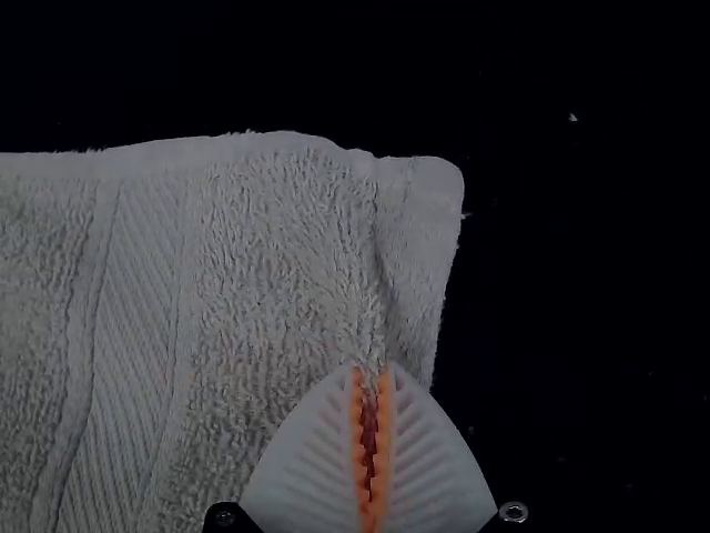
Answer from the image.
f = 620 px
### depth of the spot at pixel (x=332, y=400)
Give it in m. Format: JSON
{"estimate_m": 0.119}

